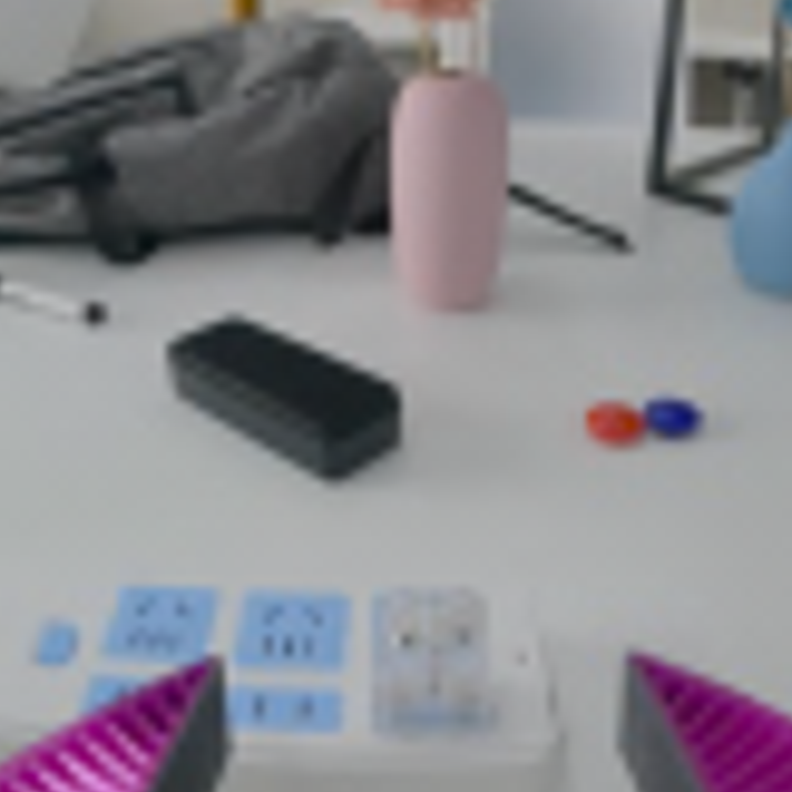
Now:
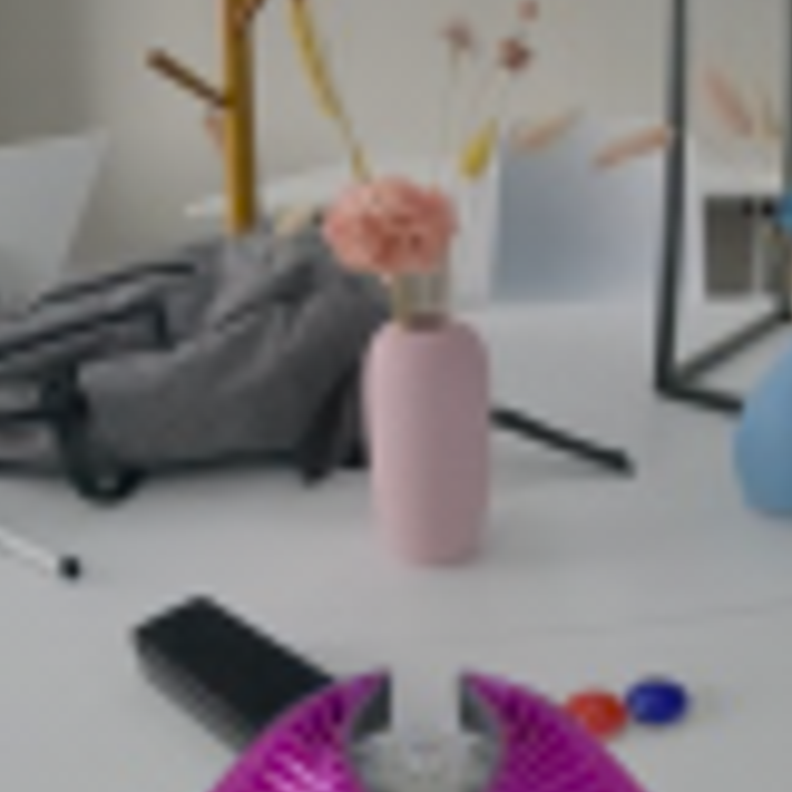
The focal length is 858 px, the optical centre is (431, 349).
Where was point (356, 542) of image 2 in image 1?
[374, 290]
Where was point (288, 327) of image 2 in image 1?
[308, 100]
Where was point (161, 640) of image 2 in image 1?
[198, 351]
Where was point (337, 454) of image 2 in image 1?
[352, 219]
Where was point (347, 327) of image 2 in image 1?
[365, 101]
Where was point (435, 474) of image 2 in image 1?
[455, 216]
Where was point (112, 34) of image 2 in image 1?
out of view
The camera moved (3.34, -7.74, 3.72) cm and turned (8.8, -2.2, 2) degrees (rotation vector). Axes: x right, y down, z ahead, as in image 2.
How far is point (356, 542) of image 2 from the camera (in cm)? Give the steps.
In image 1: (374, 290)
Lens distortion: small
With the camera's turn undone = (374, 290) rotated by (-8.8, 2.2, -2) degrees = (407, 423)
Shift in y = 423 - 542 = -119 px
Pixels from centre = 423 - 349 = 74 px
Depth = (focal length * move down - pixels from centre * move ahead) / shift = (858 * (-7.74) - 74 * 3.72) / (-119) = (-6640.92 - 275.28) / (-119) = -6916.2 / (-119) = 58.1 cm
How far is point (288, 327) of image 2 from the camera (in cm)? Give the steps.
In image 1: (308, 100)
Lens distortion: too large to triangulate
Depth: about 65.5 cm
